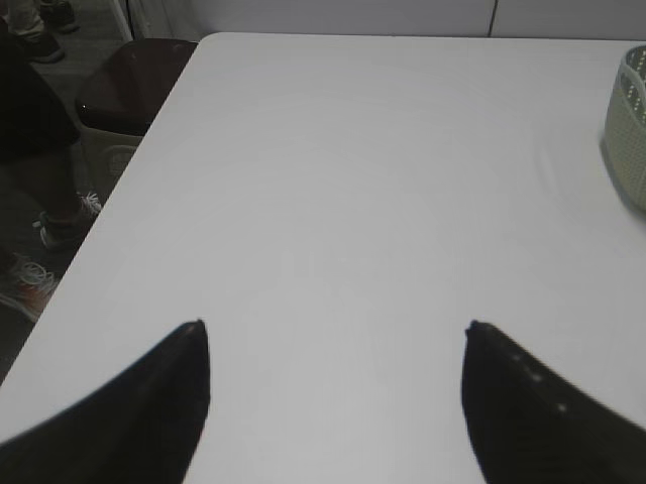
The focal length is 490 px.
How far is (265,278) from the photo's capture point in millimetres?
414

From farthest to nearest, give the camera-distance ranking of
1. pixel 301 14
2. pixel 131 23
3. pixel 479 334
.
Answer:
pixel 131 23
pixel 301 14
pixel 479 334

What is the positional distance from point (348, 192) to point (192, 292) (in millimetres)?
175

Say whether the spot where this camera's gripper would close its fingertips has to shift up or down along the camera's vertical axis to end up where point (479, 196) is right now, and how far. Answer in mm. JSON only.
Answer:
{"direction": "up", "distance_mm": 63}

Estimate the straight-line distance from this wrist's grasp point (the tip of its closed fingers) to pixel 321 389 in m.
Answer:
0.243

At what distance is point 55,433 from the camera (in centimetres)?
7.3

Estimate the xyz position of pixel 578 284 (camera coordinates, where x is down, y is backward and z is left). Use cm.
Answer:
(4.6, -40.2, -20.3)

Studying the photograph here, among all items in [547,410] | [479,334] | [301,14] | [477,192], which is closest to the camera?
[547,410]

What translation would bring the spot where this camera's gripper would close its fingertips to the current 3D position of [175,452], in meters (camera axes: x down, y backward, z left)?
(0.012, 0.021, 0.032)

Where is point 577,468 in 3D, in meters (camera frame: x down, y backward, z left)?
(0.033, -0.068, -0.034)

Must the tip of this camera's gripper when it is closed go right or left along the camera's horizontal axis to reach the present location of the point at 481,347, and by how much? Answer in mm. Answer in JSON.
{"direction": "right", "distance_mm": 31}

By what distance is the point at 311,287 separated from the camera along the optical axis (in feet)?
1.333

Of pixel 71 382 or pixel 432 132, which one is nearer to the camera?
pixel 71 382

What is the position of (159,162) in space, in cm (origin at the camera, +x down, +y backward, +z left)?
(-6.8, -51.7, 17.3)

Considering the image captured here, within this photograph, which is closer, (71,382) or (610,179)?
(71,382)

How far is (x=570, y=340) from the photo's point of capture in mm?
370

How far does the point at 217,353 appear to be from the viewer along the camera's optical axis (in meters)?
0.370

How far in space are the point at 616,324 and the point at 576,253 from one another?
0.225 feet

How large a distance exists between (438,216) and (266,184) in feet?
0.555

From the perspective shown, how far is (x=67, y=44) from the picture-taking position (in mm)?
2123

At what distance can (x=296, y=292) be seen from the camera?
0.404 meters

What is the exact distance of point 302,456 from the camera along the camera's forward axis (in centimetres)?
32.1

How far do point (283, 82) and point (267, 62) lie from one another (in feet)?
0.171

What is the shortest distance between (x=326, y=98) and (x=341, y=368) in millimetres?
341

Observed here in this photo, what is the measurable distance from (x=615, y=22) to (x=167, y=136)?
0.588 metres

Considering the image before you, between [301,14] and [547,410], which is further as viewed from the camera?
[301,14]

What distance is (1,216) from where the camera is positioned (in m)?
1.452
